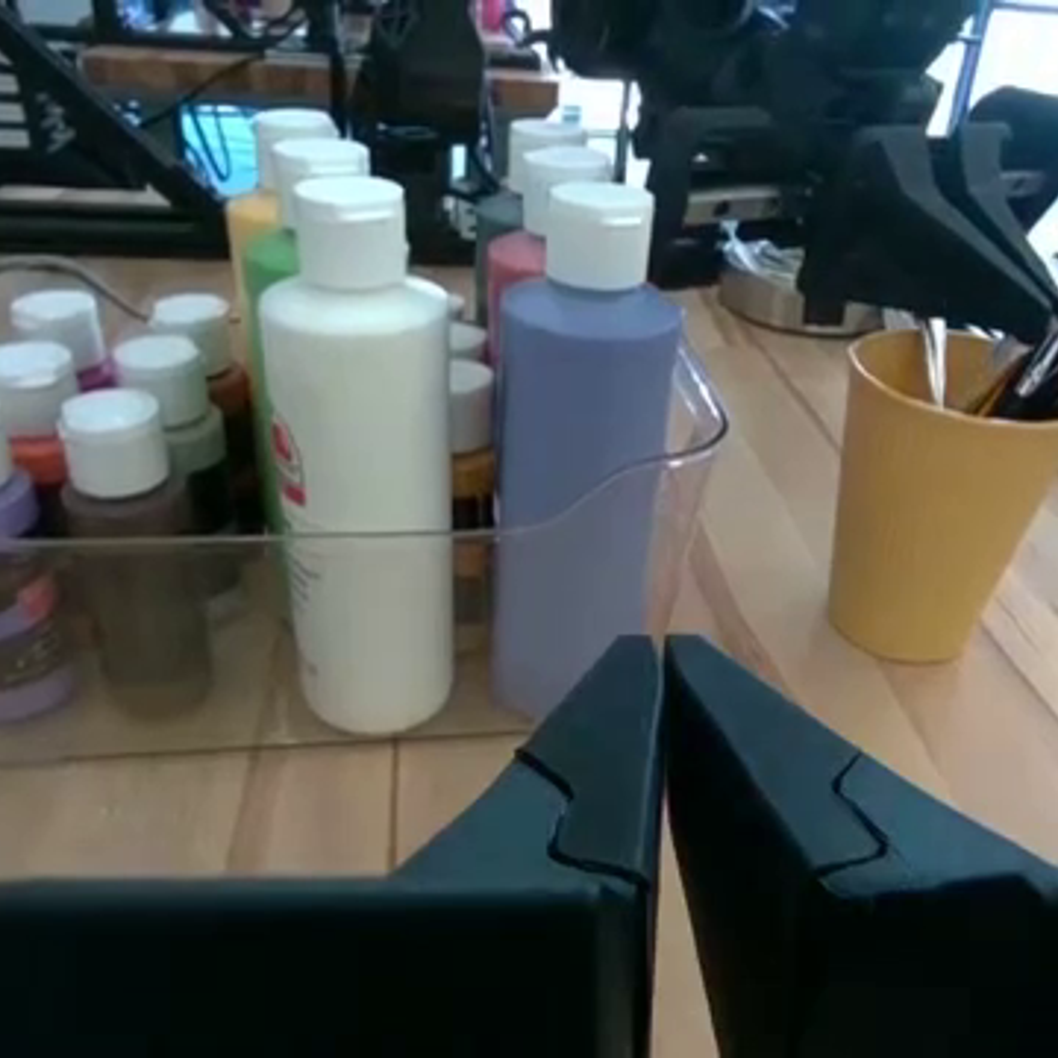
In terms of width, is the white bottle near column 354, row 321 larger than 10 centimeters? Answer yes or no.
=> No
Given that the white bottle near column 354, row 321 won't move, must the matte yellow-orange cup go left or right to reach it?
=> Left
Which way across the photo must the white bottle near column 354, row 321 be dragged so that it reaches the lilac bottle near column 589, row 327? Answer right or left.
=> Right
